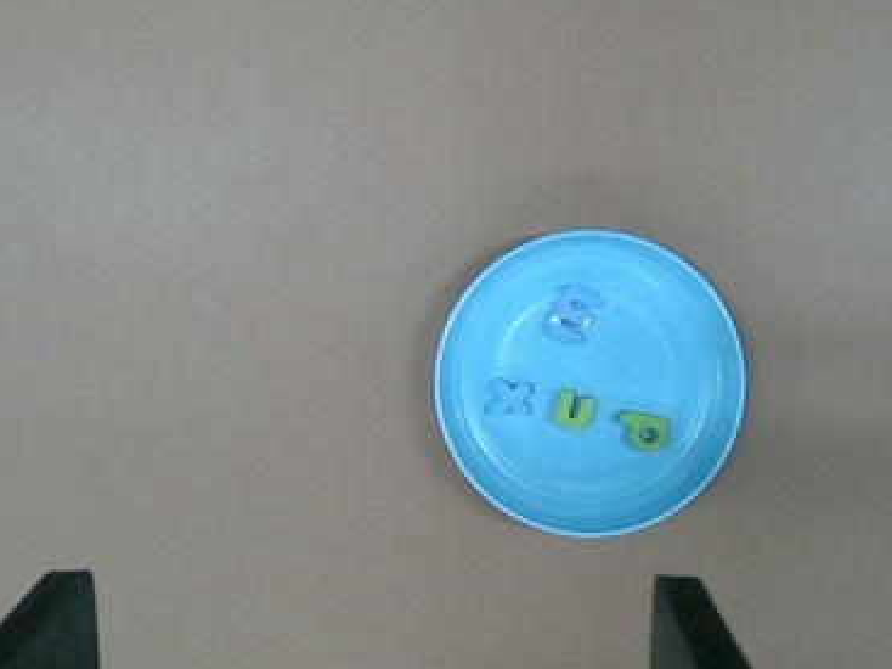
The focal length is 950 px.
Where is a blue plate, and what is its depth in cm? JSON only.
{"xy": [589, 358], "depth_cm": 63.1}
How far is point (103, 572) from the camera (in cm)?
65.3
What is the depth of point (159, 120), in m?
0.643
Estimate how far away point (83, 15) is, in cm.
64.3
